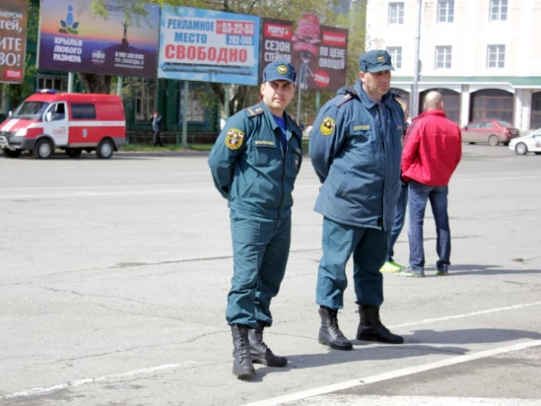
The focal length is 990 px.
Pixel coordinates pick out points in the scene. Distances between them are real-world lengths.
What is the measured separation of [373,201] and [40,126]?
25788 millimetres

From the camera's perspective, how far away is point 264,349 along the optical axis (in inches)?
245

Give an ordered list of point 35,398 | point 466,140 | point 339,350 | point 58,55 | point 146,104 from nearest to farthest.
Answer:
point 35,398 < point 339,350 < point 58,55 < point 146,104 < point 466,140

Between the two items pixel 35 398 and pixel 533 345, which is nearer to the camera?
pixel 35 398

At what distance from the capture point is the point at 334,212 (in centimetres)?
690

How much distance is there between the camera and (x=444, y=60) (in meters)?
75.3

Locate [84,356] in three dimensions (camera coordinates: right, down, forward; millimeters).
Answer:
(-1211, 997, 6405)

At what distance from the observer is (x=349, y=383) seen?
5.84 meters

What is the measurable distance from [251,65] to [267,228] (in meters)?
36.3

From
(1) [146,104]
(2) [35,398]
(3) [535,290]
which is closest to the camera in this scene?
(2) [35,398]

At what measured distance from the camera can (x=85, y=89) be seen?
143 ft

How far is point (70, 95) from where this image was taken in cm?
3185

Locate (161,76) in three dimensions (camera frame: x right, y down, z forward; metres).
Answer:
(-4.39, -5.09, 39.57)

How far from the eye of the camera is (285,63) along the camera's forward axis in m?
6.17

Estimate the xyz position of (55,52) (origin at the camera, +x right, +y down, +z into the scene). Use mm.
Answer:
(-7827, -5475, 35871)

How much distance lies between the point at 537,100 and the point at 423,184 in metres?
64.4

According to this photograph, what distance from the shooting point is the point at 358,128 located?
22.5 ft

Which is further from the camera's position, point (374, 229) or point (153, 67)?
point (153, 67)

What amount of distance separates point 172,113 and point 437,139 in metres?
39.0

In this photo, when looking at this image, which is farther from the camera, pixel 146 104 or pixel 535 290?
pixel 146 104

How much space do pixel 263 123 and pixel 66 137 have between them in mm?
26902

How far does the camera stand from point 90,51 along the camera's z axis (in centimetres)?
3675

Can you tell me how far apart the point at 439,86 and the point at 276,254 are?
7138 centimetres
